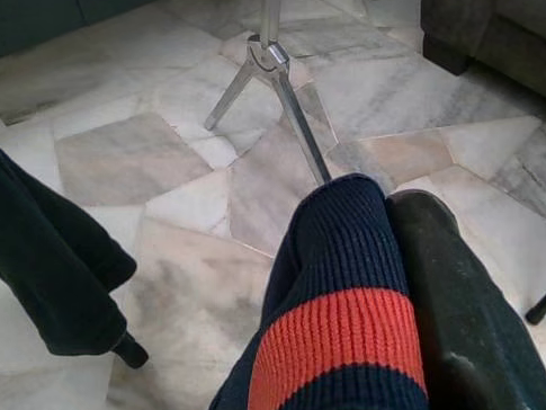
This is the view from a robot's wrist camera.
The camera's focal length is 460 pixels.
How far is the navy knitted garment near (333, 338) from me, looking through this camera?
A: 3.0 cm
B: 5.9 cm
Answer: B
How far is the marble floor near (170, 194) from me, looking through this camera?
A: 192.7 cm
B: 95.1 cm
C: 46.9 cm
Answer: B
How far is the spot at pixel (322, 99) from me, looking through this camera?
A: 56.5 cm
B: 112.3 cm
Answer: B
